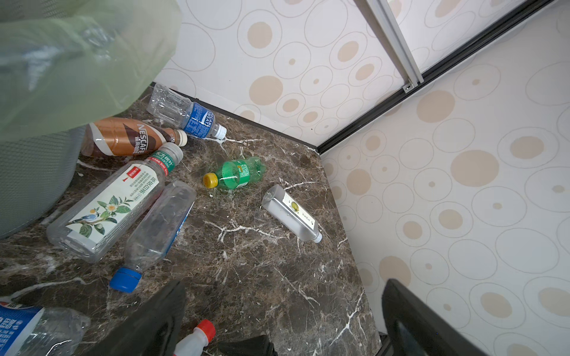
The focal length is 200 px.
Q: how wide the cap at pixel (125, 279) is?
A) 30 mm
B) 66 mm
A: A)
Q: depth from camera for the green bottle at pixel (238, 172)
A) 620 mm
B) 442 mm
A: B)
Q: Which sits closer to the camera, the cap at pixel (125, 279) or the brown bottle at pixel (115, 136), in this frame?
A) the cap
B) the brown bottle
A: A)
